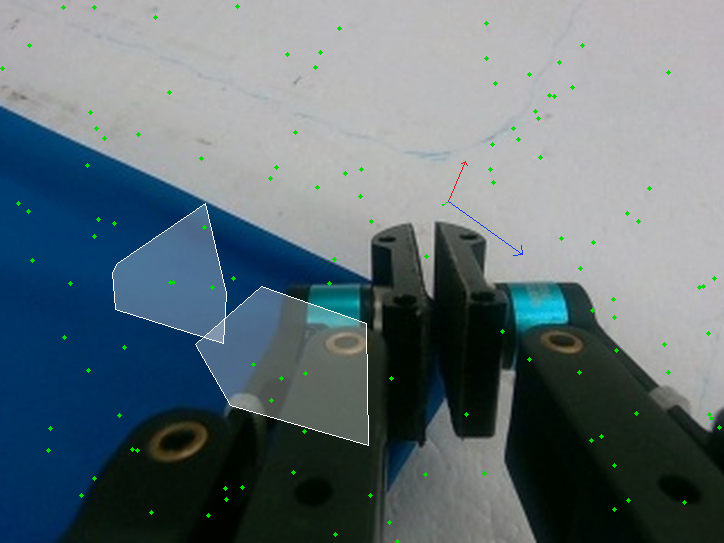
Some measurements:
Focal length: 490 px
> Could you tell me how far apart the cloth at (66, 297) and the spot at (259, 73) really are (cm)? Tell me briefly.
roughly 9.9 centimeters
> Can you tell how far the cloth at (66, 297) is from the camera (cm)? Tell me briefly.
Around 13.3 centimeters.
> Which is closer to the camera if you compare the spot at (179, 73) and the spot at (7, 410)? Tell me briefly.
The spot at (7, 410) is in front.
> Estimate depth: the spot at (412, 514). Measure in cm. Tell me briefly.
Maybe 10.7 centimeters.
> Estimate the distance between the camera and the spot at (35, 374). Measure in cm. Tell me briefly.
It's roughly 12.4 centimeters from the lens.
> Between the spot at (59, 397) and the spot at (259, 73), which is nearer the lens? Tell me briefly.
The nearer one is the spot at (59, 397).
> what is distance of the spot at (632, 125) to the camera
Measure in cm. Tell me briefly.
Depth: 15.5 centimeters.
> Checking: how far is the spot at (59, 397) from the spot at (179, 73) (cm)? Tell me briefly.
I'd say 11.9 centimeters.
